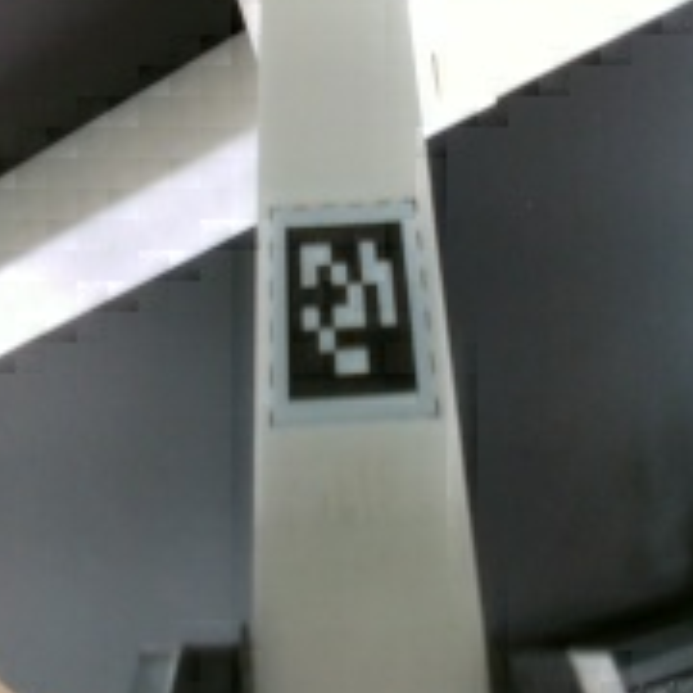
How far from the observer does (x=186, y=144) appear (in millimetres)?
189

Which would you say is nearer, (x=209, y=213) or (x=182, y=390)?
(x=209, y=213)

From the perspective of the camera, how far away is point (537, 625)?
413 mm

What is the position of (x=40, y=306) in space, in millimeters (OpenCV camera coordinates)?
(-105, -8, 206)

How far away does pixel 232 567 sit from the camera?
14.07 inches

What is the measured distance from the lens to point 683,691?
432 mm

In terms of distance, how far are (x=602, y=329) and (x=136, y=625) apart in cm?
29.1

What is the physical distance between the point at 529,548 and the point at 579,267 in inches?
5.39

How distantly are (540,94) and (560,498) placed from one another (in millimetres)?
165

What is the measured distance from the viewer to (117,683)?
42.4cm

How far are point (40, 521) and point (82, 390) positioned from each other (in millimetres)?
77

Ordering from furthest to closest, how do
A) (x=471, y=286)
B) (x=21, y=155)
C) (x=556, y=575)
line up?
1. (x=556, y=575)
2. (x=471, y=286)
3. (x=21, y=155)

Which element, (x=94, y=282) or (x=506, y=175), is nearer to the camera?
(x=94, y=282)

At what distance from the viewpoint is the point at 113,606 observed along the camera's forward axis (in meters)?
0.37

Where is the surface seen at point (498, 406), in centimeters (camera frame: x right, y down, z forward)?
(7.4, 1.6, 30.0)

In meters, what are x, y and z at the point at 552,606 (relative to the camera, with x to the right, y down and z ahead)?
(0.135, 0.096, 0.401)

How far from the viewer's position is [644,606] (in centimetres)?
40.8

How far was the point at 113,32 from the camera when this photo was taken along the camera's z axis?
0.645ft

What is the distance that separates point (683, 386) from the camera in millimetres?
301

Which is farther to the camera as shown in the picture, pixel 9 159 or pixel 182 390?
pixel 182 390

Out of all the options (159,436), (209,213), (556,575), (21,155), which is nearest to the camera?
(209,213)

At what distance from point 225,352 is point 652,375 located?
0.662 feet

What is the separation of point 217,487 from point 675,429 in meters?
0.24
